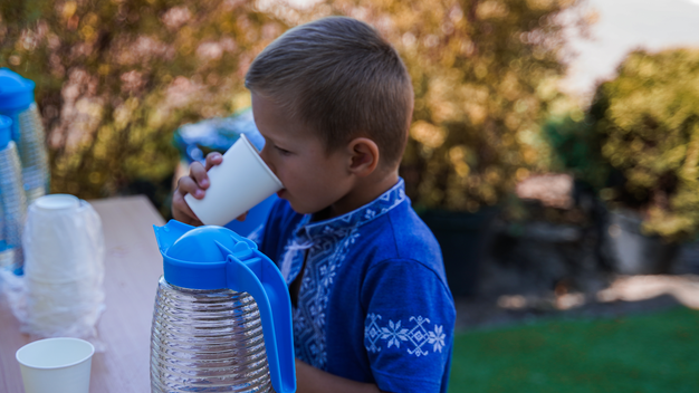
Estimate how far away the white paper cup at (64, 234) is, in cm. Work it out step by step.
Endpoints: (63, 194), (63, 273)
Real span ≈ 14.3 cm
Span in pixels = 273 - 194 = 79 px
Focal length ≈ 650 px
Depth = focal length × real span / span in pixels = 650 × 14.3 / 79 = 117.7 cm
